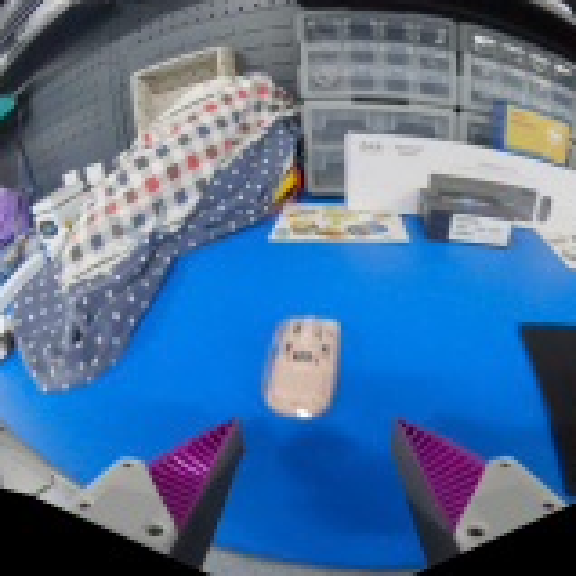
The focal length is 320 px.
<question>Can you tell how far the spot at x=204, y=204 is from the camera? No need to be exact.</question>
<answer>472 millimeters</answer>
<question>The spot at x=461, y=432 and the spot at x=168, y=146: which of them is farther from the lens?</question>
<answer>the spot at x=168, y=146</answer>
<question>If I'm looking through this camera, how far away is the spot at x=298, y=197? No need to be exact.</question>
<answer>634 millimeters</answer>
<question>Would you say the spot at x=313, y=537 sits under 400 millimeters away from the camera? Write 1 for yes and 0 for no.</question>
<answer>1</answer>
<question>Depth estimate for the spot at x=480, y=295, please. No need to be exact.</question>
<answer>333 millimeters</answer>
<question>Guess how far the spot at x=92, y=324 is from the lens. No need to be exact.</question>
<answer>290 millimeters</answer>
